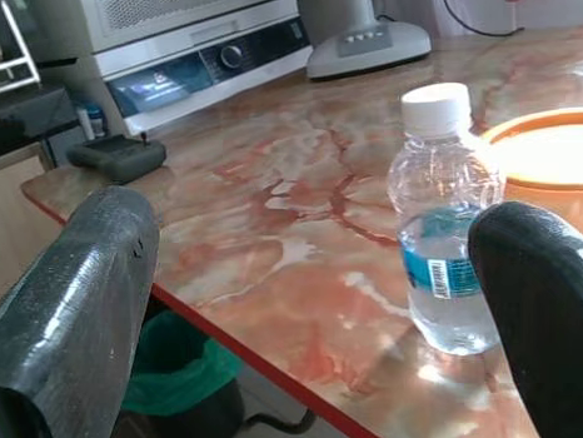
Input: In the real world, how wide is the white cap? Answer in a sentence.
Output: It's about 3cm across.
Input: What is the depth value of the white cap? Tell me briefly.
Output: Depth: 22cm.
